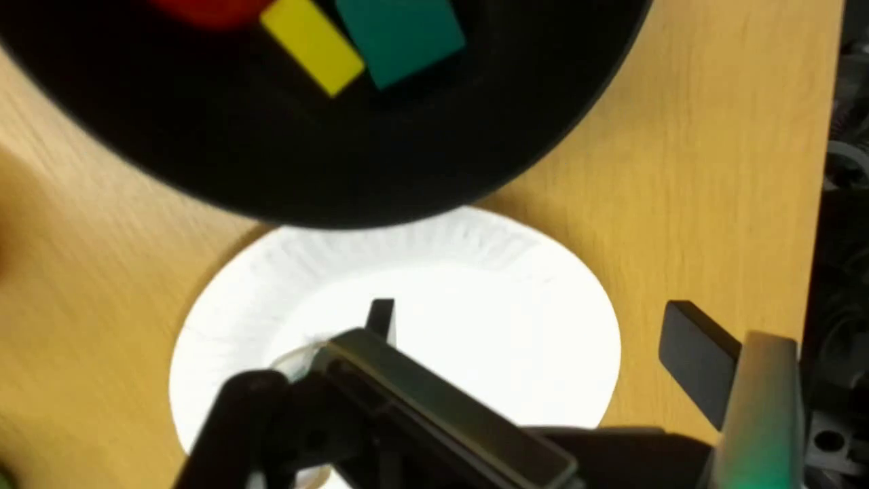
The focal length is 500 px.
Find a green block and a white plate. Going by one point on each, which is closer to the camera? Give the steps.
Green block: pixel (405, 31), depth ≈ 17.5 cm
White plate: pixel (508, 327), depth ≈ 26.2 cm
Comparison: 17.5 < 26.2
Closer: green block
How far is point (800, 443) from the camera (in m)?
0.085
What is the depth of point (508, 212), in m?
0.236
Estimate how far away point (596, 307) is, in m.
0.263
